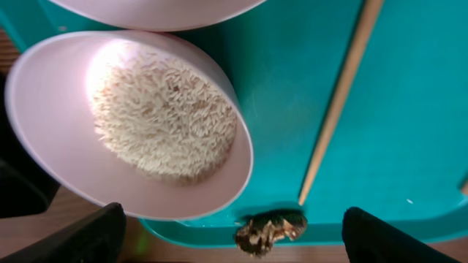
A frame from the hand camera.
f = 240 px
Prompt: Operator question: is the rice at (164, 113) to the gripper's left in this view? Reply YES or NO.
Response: YES.

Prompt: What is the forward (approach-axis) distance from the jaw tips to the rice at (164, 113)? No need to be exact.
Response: 6 cm.

